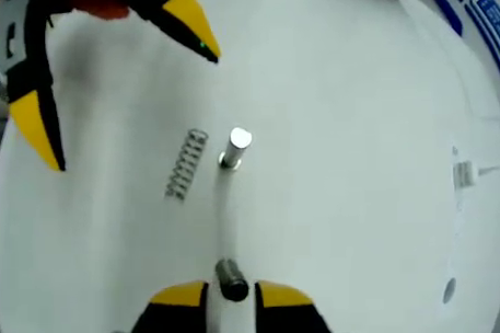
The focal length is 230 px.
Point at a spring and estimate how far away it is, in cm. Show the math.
Position in the image: (181, 178)
Edges: (174, 197), (199, 130)
Apparent size = sqrt((199 - 174)**2 + (197 - 130)**2) = 72 px
Physical size ~ 5.6 cm
Distance from the camera = focal length * physical size / apparent size = 230 * 5.6 / 72 = 17.9 cm
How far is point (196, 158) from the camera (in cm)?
17.6
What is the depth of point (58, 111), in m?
0.167
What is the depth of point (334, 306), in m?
0.168
